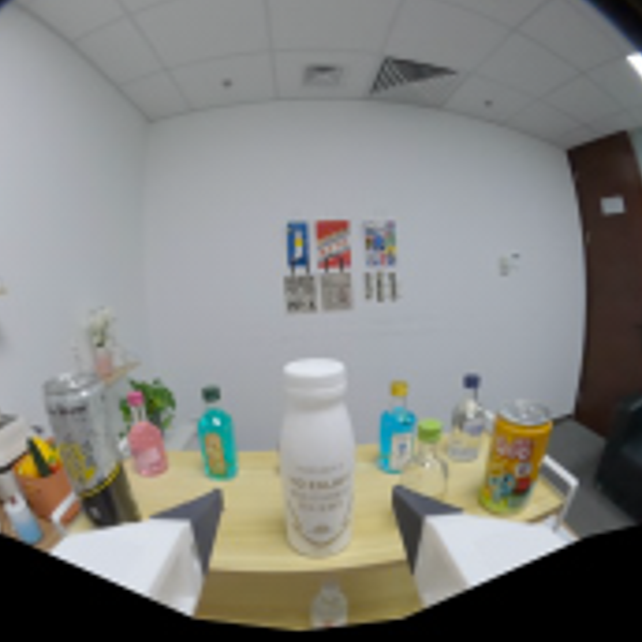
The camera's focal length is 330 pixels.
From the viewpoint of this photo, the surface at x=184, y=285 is 195.1 cm away.
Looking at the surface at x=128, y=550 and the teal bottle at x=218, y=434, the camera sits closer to the surface at x=128, y=550.
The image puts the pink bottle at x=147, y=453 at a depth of 30.0 cm.
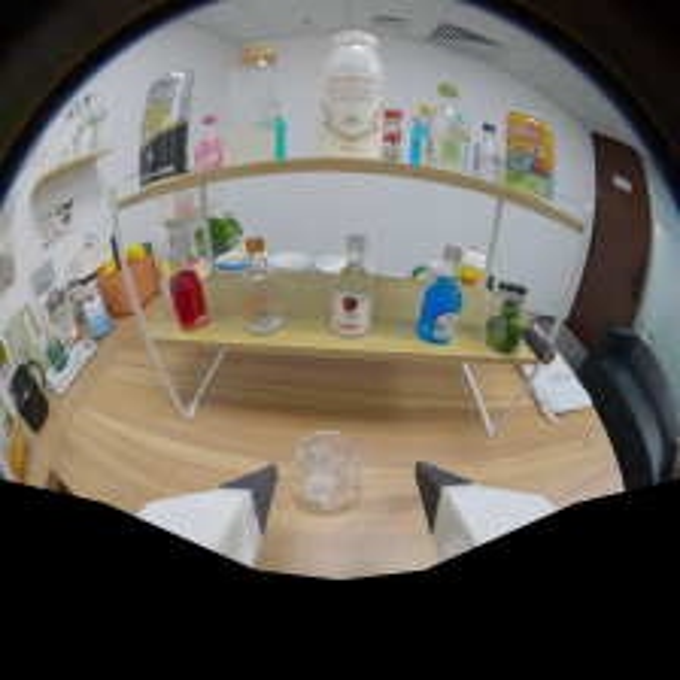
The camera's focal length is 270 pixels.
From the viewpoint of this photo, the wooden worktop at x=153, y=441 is 31.0 cm away.
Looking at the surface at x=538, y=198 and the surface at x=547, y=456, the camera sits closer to the surface at x=538, y=198.
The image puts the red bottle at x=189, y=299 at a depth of 25.1 cm.
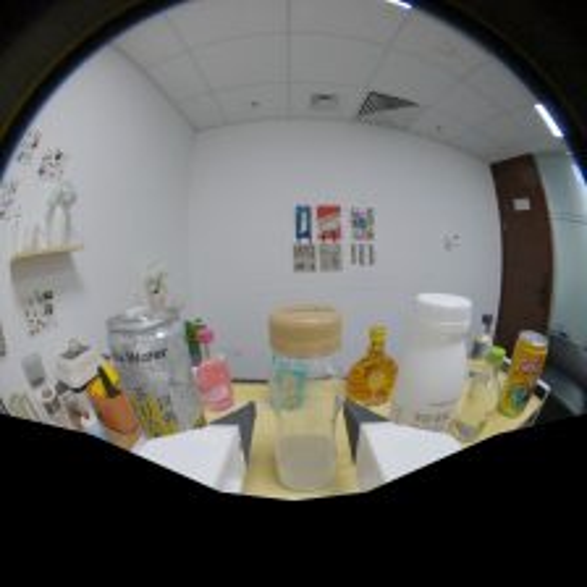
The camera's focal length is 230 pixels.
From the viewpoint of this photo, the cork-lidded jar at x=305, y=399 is 10.7 cm away.
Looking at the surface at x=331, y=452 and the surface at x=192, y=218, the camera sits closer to the surface at x=331, y=452.
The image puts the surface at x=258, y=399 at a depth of 26.5 cm.
